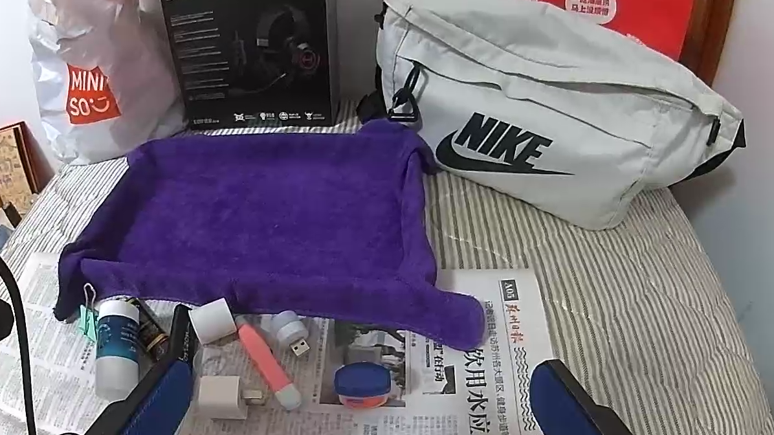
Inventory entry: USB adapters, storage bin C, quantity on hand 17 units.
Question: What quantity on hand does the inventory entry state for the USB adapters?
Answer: The inventory entry states a quantity on hand of 17 units.

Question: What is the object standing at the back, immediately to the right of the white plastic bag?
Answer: It is a dark box with a picture of a headset on it.

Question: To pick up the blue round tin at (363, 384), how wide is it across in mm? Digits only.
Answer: 37

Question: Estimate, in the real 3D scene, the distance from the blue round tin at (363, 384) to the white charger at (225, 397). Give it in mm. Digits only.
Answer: 92

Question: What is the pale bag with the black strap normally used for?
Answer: It is normally used for carrying personal belongings while worn on the body.

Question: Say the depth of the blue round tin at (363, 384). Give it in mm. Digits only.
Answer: 242

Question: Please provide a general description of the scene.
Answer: A purple cloth with raised edges lies on a striped, quilted surface, with several small items resting on newspaper in front of it. Behind it are a white plastic bag, a dark box picturing a headset, and a pale Nike bag. Two dark blue gripper fingers reach in from the bottom of the view.

